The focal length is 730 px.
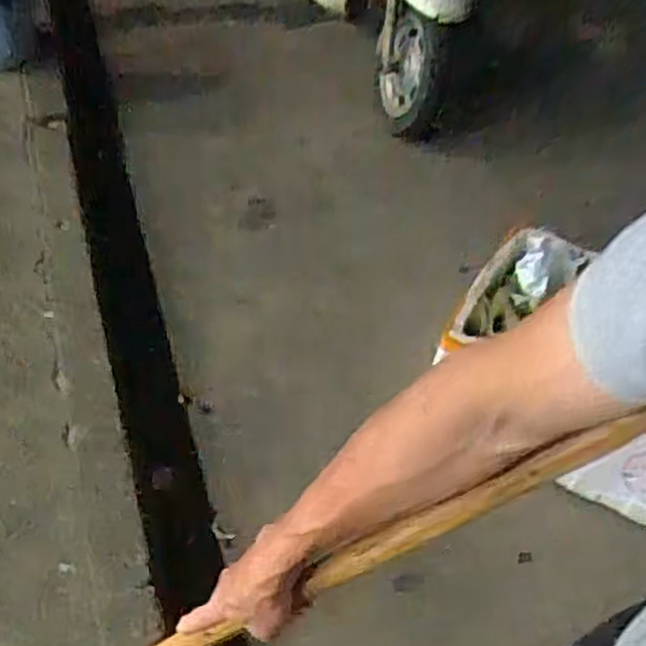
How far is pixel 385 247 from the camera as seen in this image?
86.28 inches

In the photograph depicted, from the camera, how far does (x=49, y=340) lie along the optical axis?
1.78m

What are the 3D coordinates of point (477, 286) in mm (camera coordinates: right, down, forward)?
(322, -59, 1713)

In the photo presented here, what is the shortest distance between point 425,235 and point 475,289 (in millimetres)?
534

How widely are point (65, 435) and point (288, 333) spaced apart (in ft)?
2.99

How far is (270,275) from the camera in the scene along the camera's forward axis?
2.15 m

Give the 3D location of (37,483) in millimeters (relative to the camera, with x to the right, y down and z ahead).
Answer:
(-617, 341, 1489)

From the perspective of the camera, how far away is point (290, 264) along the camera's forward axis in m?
2.20

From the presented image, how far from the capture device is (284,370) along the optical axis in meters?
2.39

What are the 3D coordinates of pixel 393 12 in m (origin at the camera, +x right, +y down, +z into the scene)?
(0.167, -0.801, 2.303)

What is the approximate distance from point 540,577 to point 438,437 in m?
1.22

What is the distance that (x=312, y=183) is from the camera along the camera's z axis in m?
1.99

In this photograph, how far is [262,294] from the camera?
85.95 inches

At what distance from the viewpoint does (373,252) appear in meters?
2.19

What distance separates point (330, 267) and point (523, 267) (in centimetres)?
62.2

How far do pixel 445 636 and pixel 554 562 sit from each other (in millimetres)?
284

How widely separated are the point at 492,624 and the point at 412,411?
1.19 meters

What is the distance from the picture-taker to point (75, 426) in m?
1.58
